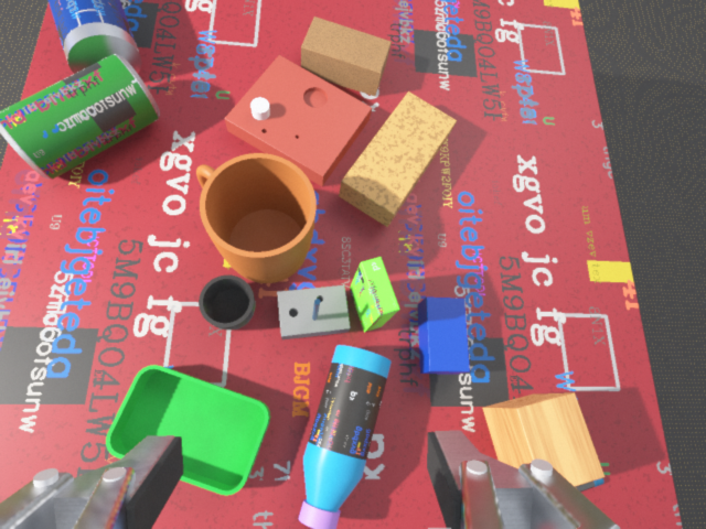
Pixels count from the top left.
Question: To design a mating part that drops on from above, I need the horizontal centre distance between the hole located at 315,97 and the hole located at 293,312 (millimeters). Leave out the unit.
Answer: 232

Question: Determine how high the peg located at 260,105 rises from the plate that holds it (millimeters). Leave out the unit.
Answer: 12

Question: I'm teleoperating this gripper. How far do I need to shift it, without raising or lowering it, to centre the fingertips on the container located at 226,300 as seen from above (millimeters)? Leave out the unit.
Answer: 119

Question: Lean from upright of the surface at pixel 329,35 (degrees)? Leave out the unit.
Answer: 90

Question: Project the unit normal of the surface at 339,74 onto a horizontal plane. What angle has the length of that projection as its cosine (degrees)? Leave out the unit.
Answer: 0

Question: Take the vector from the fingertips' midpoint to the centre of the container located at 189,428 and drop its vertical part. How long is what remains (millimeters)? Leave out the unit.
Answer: 90

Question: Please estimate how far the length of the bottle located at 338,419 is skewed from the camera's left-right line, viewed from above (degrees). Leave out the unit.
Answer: 74

